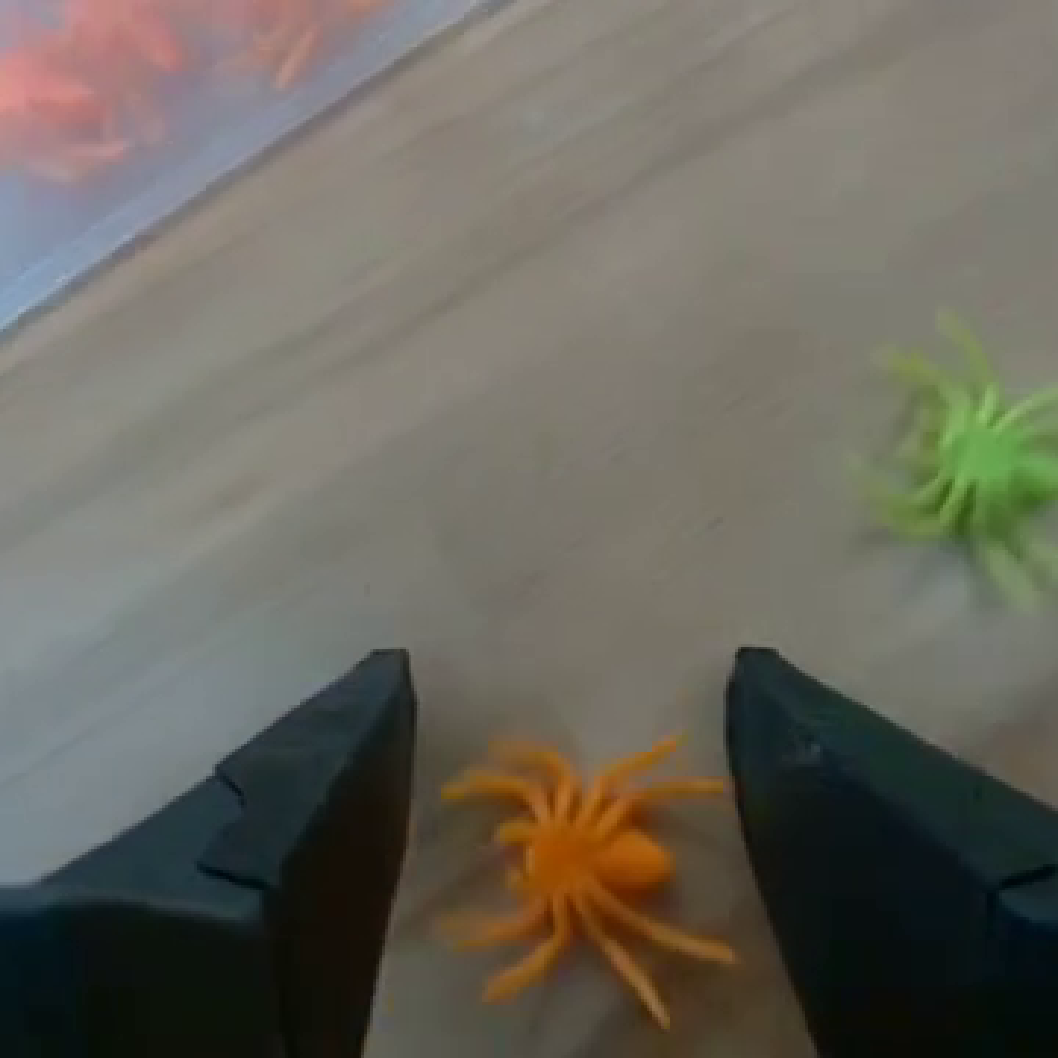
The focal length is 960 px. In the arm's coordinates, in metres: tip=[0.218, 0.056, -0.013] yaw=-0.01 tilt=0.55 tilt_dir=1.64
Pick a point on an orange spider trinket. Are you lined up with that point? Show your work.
Orange spider trinket: pixel (574, 865)
Spot straight below the gripper: (581, 704)
Error right in the picture ≈ -0.002 m
Error up in the picture ≈ -0.019 m
Picture right, in the arm's axes = (cos(yaw), sin(yaw)) = (cos(-0.01), sin(-0.01)) = (1.000, -0.010)
Picture up, in the arm's axes = (-sin(yaw), cos(yaw)) = (0.010, 1.000)
Move = error right · picture right + error up · picture up = -0.002 · (1.000, -0.010) + (-0.019) · (0.010, 1.000) = (-0.002, -0.019) m
Target = tip + move = (0.218, 0.056) + (-0.002, -0.019) = (0.216, 0.037) m
Distance to move = √((-0.002)² + (-0.019)²) = 0.019 m
Lined up (within 0.02 m)? 0.019 < 0.02, so yes
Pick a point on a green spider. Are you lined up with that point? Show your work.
Green spider: pixel (991, 465)
Spot straight below the gripper: (581, 704)
Error right in the picture ≈ 0.049 m
Error up in the picture ≈ 0.026 m
Picture right, in the arm's axes = (cos(yaw), sin(yaw)) = (cos(-0.01), sin(-0.01)) = (1.000, -0.010)
Picture up, in the arm's axes = (-sin(yaw), cos(yaw)) = (0.010, 1.000)
Move = error right · picture right + error up · picture up = 0.049 · (1.000, -0.010) + 0.026 · (0.010, 1.000) = (0.049, 0.026) m
Target = tip + move = (0.218, 0.056) + (0.049, 0.026) = (0.267, 0.082) m
Distance to move = √(0.049² + 0.026²) = 0.055 m
Lined up (within 0.02 m)? 0.055 ≥ 0.02, so no
